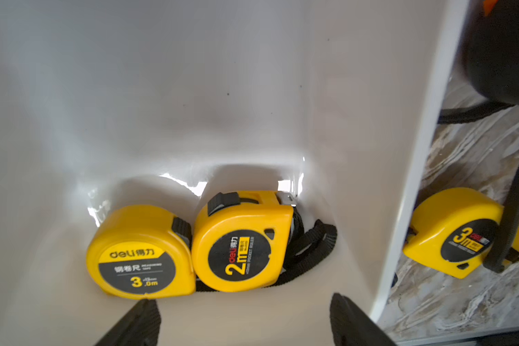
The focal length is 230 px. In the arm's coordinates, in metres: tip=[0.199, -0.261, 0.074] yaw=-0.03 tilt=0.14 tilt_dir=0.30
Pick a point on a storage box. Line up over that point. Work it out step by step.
Storage box: at (169, 71)
Going straight down, the gripper lands at: (236, 247)
Gap right in the image ≈ -0.029 m
Gap up in the image ≈ 0.083 m
Image right, in the arm's axes = (cos(yaw), sin(yaw)) = (cos(-0.03), sin(-0.03)) = (1.000, -0.030)
Image up, in the arm's axes = (-sin(yaw), cos(yaw)) = (0.030, 1.000)
Move = gap right × image right + gap up × image up = -0.029 × (1.000, -0.030) + 0.083 × (0.030, 1.000) = (-0.027, 0.084) m
Goal = tip + move = (0.199, -0.261) + (-0.027, 0.084) = (0.172, -0.177) m
Distance to move = √((-0.027)² + 0.084²) = 0.088 m
Lined up before the move (within 0.02 m)? 0.088 ≥ 0.02, so no
